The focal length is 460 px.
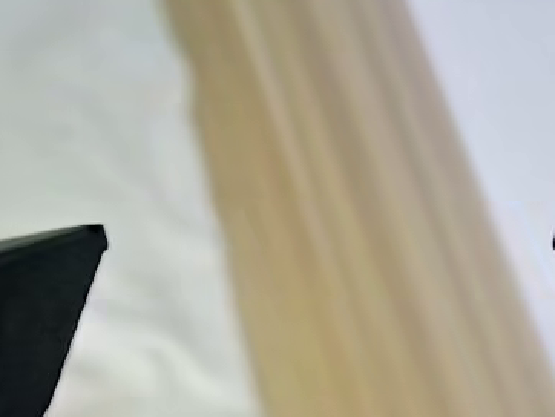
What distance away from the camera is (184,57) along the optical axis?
0.299 metres

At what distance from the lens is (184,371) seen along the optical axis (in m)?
0.218

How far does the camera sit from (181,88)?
0.285 meters

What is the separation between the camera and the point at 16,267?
0.232ft

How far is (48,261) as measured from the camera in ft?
0.258

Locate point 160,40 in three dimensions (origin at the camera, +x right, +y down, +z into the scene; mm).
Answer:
(-72, -103, 285)

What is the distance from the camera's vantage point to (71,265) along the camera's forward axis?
86 mm

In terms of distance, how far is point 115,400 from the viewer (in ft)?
0.614

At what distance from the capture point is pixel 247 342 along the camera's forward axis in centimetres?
25.7

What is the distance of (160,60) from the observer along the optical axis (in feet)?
0.912
